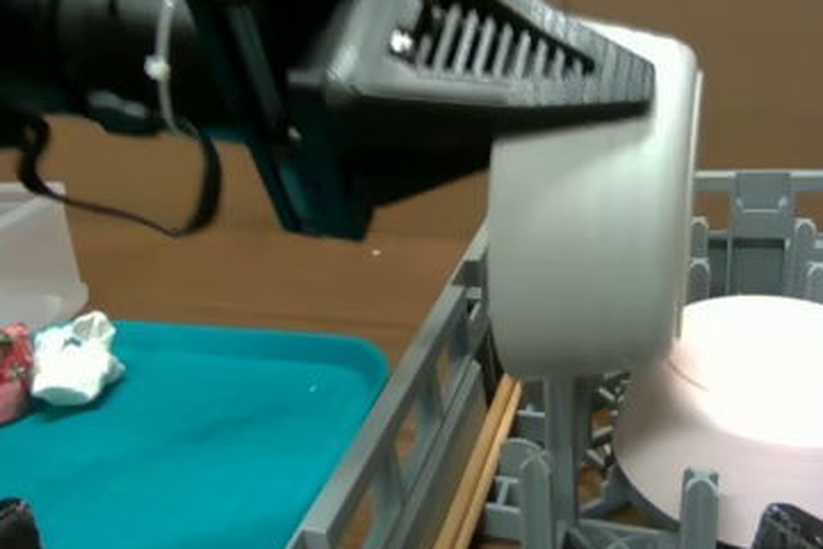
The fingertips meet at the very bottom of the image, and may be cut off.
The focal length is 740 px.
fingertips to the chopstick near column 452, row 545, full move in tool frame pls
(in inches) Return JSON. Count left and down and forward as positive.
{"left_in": -0.9, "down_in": 6.0, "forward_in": 6.0}

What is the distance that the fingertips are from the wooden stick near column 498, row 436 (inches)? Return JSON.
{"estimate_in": 10.8}

